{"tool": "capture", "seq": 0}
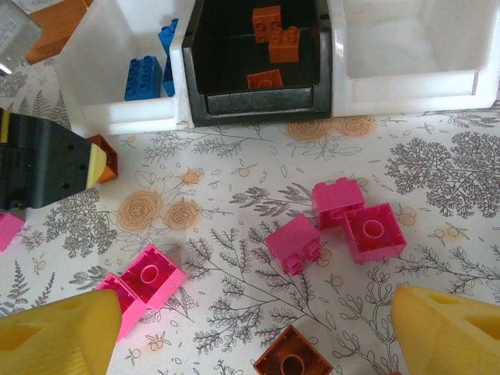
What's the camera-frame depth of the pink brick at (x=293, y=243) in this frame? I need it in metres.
0.195 metres
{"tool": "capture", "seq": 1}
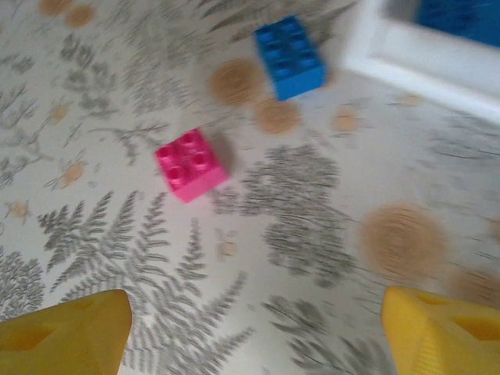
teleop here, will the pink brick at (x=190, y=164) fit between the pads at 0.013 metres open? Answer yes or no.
No
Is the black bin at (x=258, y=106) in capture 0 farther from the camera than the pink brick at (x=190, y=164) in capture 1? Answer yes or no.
Yes
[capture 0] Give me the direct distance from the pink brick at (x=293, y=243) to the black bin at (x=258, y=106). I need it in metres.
0.125 metres
